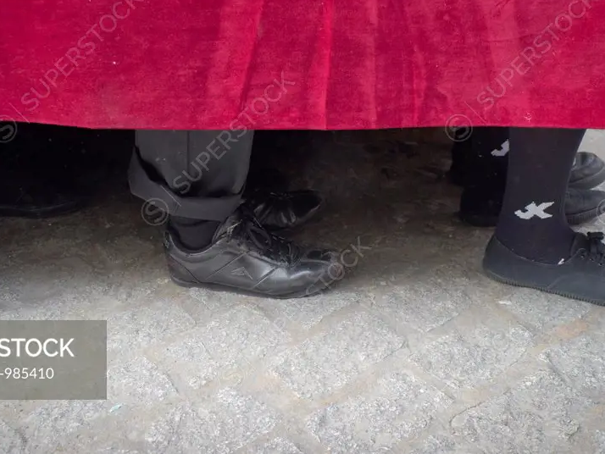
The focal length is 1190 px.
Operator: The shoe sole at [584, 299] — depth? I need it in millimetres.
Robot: About 1761 millimetres.
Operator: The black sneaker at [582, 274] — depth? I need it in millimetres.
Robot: About 1765 millimetres.
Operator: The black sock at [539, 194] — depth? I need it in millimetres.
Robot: About 1760 millimetres.
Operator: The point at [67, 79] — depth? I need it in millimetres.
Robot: About 1555 millimetres.
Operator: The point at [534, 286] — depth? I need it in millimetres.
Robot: About 1783 millimetres.
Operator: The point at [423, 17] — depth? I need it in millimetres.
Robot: About 1528 millimetres.
